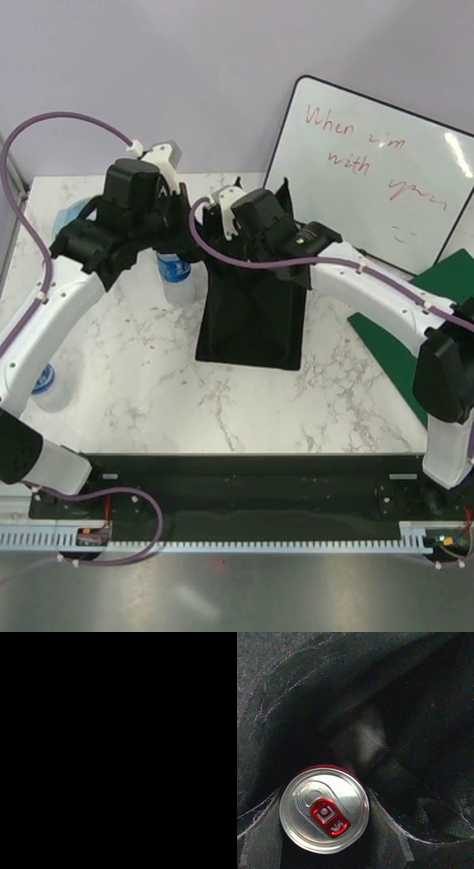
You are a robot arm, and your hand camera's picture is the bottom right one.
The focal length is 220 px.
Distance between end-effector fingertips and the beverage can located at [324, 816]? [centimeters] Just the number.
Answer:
3.1
